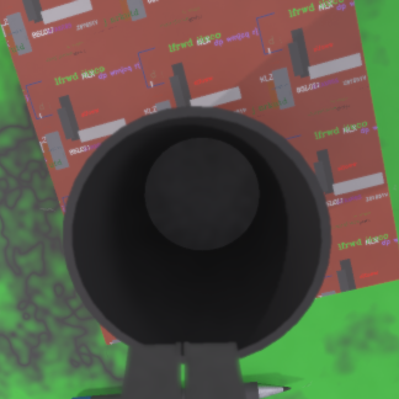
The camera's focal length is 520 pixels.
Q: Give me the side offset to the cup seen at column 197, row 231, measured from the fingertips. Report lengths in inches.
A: 0.4 inches to the right
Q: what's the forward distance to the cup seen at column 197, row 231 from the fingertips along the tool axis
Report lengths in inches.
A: 5.6 inches
